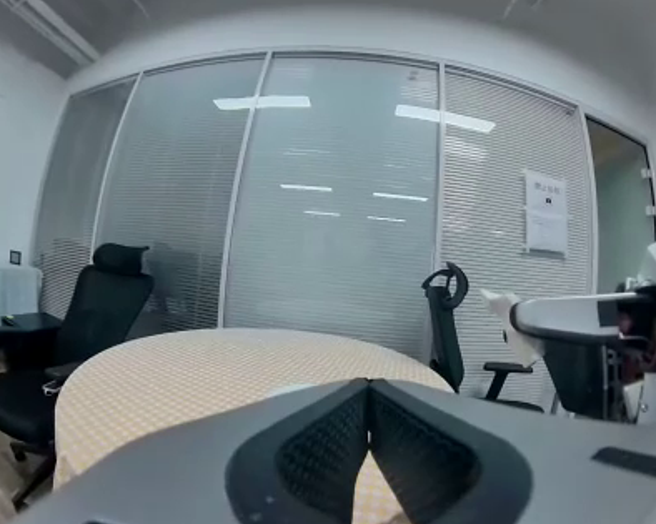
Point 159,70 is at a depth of 57 in.
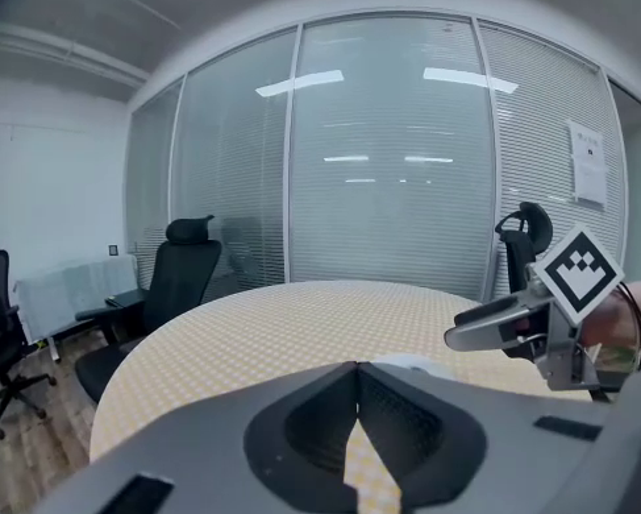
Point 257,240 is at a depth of 47 in.
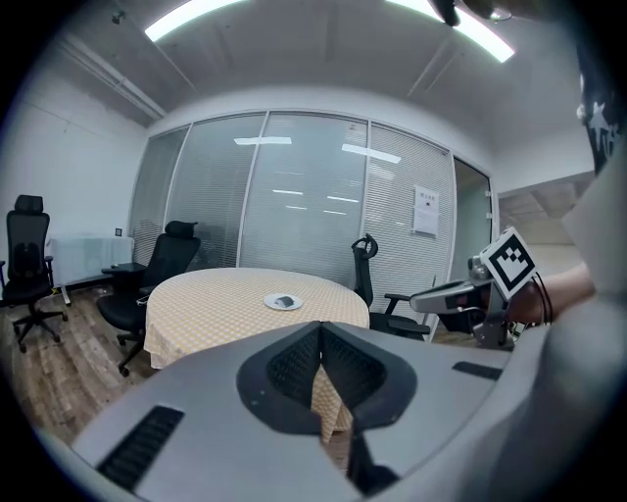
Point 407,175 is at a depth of 50 in.
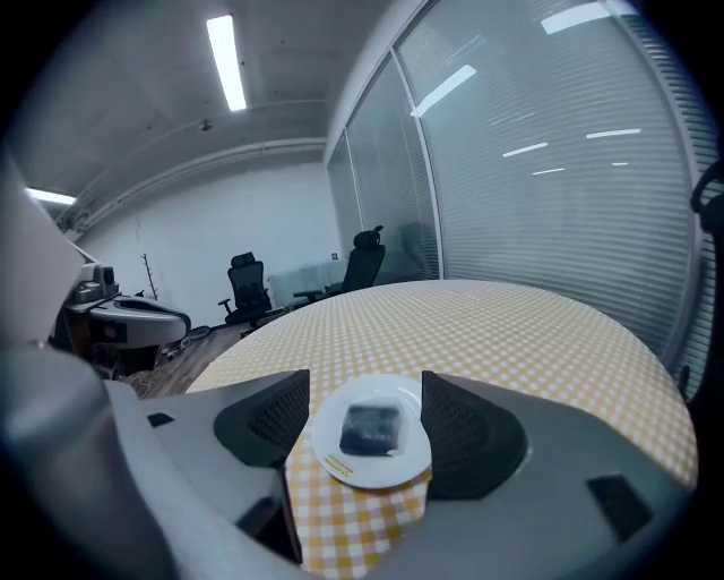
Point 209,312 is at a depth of 96 in.
